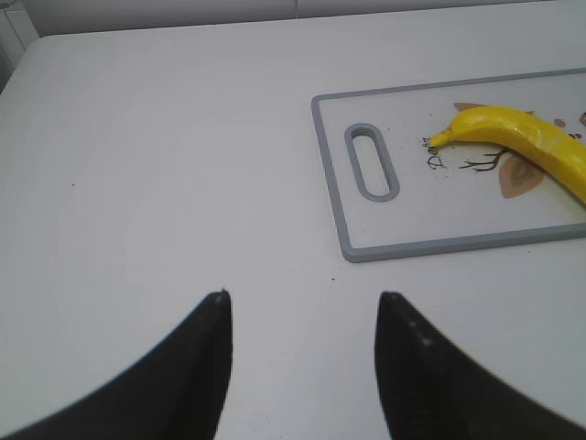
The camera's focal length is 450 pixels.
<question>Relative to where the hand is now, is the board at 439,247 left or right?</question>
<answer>right</answer>
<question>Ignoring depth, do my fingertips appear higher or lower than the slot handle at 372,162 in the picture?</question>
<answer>Lower</answer>
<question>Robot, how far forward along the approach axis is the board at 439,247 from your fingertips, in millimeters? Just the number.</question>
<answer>253</answer>
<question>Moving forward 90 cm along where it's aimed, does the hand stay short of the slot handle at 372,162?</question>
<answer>No</answer>
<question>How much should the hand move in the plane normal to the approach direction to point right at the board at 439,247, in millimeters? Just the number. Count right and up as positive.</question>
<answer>(121, -96)</answer>
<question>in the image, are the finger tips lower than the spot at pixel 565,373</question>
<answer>No</answer>
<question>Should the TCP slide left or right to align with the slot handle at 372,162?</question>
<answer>right</answer>
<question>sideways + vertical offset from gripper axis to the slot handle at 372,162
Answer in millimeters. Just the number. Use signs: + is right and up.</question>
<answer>(74, -46)</answer>
